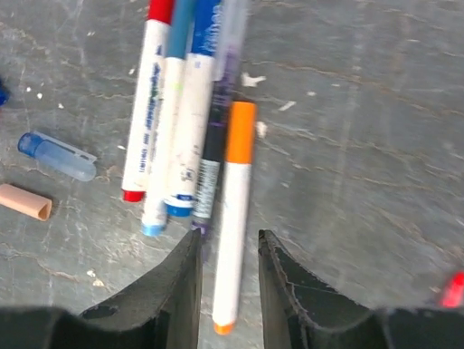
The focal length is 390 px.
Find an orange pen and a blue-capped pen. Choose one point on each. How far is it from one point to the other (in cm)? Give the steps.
Orange pen: pixel (233, 210), depth: about 20.0 cm
Blue-capped pen: pixel (193, 101), depth: about 19.1 cm
Gap in the image plane: about 5.7 cm
Depth gap = 20.0 - 19.1 = 0.9 cm
Total distance = sqrt(gap in the image plane^2 + depth gap^2) = sqrt(5.7^2 + 0.9^2) = 5.8 cm
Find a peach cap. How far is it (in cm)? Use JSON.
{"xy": [22, 202], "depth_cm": 21.5}
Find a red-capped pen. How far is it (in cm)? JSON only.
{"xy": [146, 111], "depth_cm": 19.8}
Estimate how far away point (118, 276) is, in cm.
22.4
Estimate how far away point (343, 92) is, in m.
0.194
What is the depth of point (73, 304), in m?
0.231
